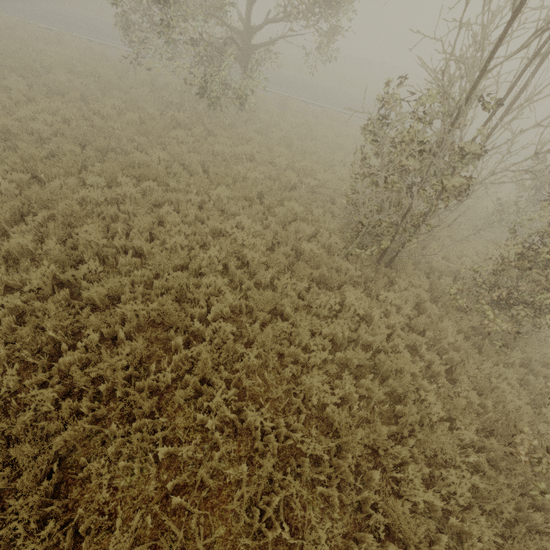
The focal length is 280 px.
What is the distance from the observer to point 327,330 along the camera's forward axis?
589 cm

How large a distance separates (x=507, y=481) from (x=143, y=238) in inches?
324

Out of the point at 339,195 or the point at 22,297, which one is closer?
the point at 22,297

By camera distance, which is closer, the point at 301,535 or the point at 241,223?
the point at 301,535

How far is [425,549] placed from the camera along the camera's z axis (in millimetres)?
3533

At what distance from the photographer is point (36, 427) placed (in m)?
3.94

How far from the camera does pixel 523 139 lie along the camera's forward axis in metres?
26.0

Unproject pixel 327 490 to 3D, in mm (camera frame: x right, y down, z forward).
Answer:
(765, 3116, 3980)

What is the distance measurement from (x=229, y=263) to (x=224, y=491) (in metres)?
4.34

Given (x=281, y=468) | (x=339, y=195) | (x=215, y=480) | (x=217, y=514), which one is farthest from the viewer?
(x=339, y=195)

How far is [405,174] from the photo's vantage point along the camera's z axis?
619cm

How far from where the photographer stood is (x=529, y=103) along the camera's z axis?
18.8ft

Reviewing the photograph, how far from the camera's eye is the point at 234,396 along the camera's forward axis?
14.9 feet

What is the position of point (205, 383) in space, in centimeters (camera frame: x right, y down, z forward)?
(-117, 183, 464)

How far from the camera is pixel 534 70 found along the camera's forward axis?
217 inches

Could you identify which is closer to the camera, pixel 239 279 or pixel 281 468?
pixel 281 468

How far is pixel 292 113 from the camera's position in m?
15.5

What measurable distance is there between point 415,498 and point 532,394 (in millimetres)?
4347

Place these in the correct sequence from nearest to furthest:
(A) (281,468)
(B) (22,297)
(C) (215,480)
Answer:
(C) (215,480) → (A) (281,468) → (B) (22,297)
